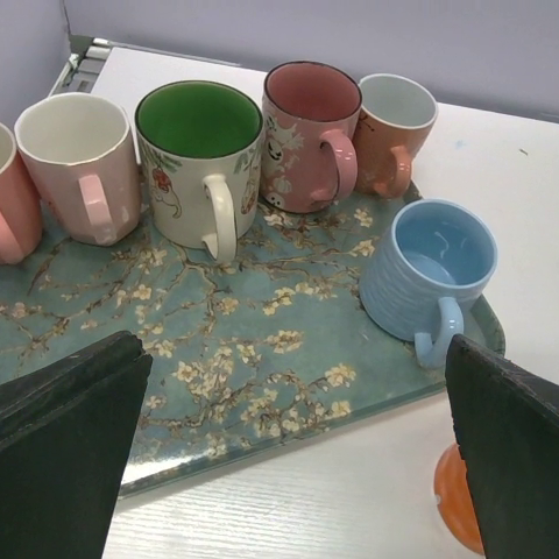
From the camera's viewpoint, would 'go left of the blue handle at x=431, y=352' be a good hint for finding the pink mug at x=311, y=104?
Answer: yes
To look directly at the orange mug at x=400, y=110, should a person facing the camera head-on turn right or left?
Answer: left
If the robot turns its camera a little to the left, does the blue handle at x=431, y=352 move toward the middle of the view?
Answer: no
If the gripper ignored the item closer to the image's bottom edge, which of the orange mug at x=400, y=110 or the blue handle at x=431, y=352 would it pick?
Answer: the orange mug
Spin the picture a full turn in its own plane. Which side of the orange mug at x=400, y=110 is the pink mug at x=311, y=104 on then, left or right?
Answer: left
